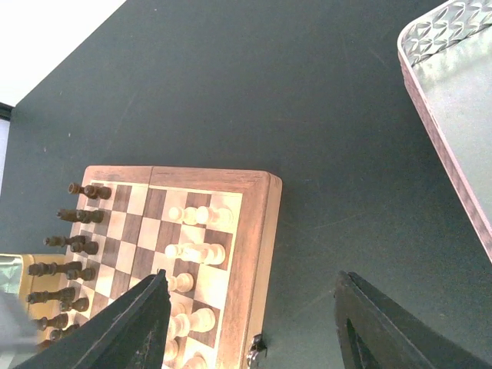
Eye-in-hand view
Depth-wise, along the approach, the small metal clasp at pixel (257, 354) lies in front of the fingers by 76 millimeters.
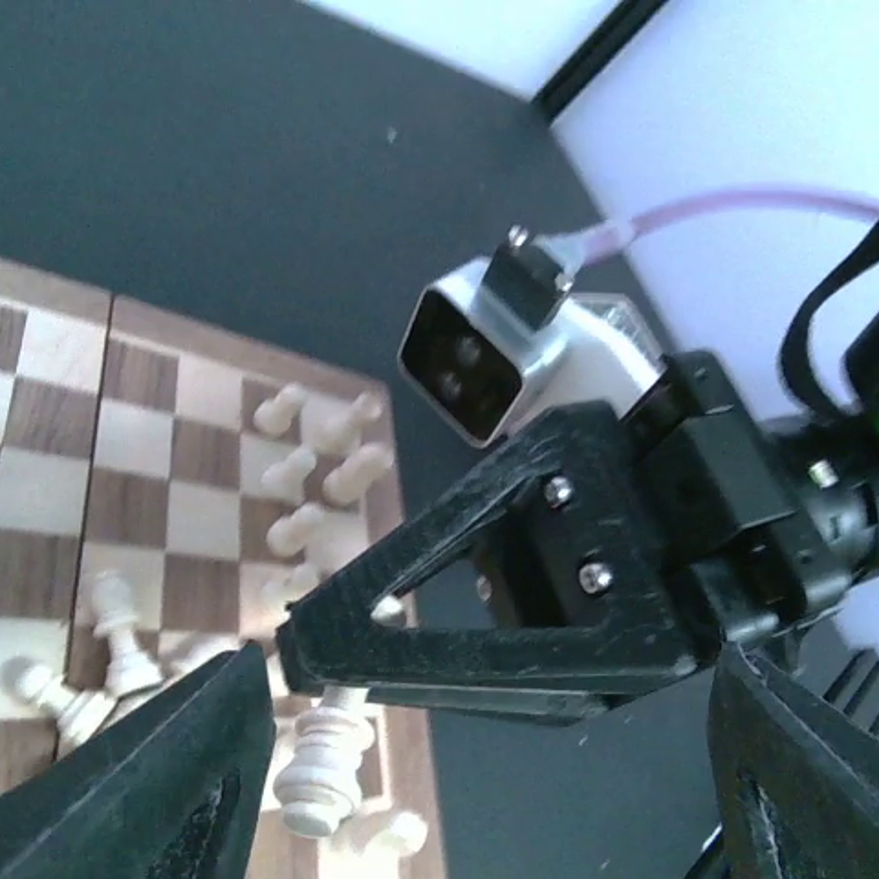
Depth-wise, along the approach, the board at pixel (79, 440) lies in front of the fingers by 168 millimeters.
